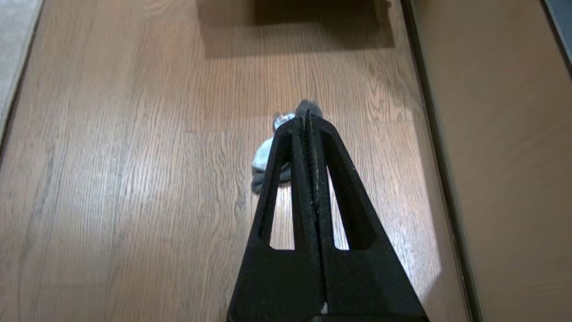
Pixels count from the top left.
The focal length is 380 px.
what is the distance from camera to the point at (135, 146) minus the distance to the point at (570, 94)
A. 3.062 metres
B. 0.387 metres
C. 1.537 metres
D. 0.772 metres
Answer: B
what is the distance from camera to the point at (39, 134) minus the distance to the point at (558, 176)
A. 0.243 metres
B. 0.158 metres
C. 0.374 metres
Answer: C
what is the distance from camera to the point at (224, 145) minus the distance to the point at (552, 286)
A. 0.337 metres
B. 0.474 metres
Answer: A
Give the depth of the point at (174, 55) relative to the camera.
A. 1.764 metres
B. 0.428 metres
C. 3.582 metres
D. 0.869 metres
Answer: D
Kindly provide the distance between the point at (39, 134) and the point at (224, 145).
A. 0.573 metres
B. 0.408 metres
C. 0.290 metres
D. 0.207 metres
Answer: B
